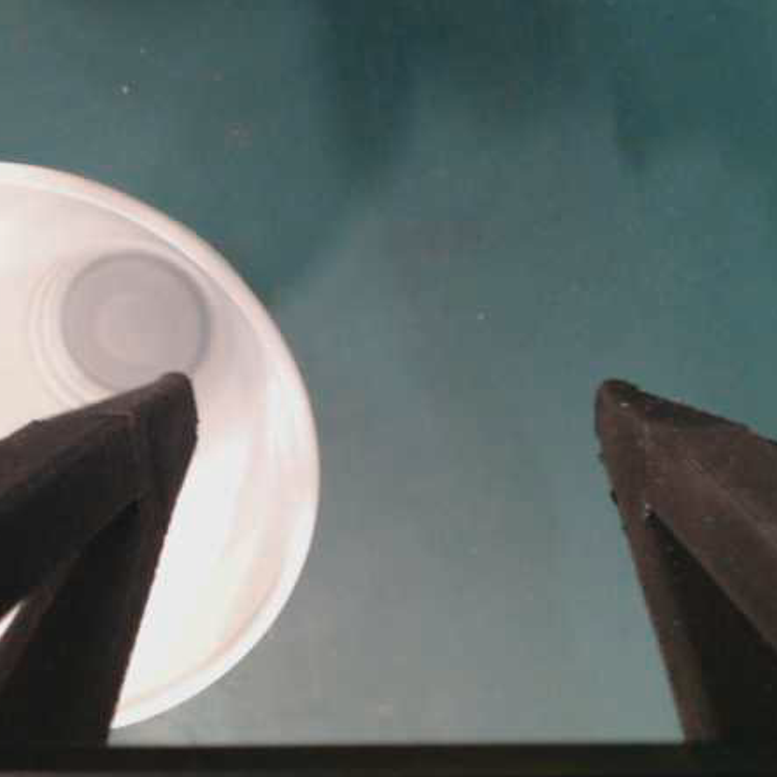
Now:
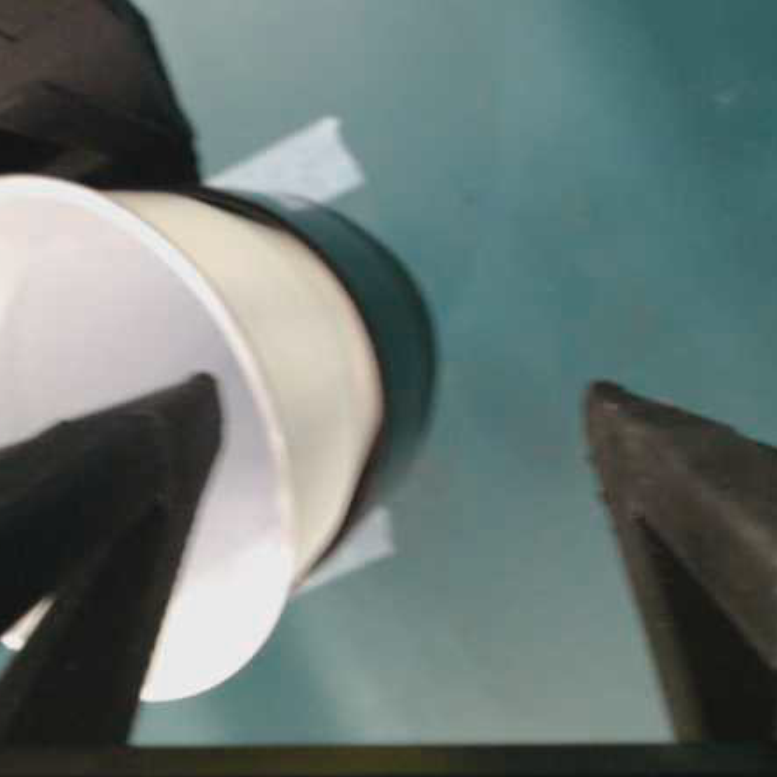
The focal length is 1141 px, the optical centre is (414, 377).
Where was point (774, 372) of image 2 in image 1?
[658, 200]
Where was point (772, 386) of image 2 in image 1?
[653, 217]
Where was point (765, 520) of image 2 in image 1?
on the gripper
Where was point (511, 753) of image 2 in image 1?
on the gripper
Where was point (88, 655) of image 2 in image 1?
on the gripper
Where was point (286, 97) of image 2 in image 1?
out of view
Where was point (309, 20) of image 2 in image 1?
out of view
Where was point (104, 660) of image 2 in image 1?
on the gripper
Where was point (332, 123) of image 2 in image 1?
out of view
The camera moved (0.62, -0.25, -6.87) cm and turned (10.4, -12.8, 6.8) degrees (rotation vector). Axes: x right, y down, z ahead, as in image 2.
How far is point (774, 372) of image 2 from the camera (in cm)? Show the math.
Same point in image 1: (658, 200)
Lens distortion: small
Corrected for the turn = (658, 200) rotated by (-10.4, 12.8, -6.8) degrees = (925, 358)
Disparity in x = 925 - 774 = 151 px
Pixels from centre = 925 - 414 = 511 px
Depth = (focal length * move right - pixels from centre * move ahead) / disparity = (1141 * 0.62 - 511 * (-6.87)) / 151 = (707.42 - (-3510.57)) / 151 = 4217.99 / 151 = 27.9 cm
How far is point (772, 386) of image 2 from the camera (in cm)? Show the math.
Same point in image 1: (653, 217)
Lens distortion: small
Corrected for the turn = (653, 217) rotated by (-10.4, 12.8, -6.8) degrees = (922, 377)
Disparity in x = 922 - 772 = 150 px
Pixels from centre = 922 - 414 = 508 px
Depth = (focal length * move right - pixels from centre * move ahead) / disparity = (1141 * 0.62 - 508 * (-6.87)) / 150 = (707.42 - (-3489.96)) / 150 = 4197.38 / 150 = 28.0 cm
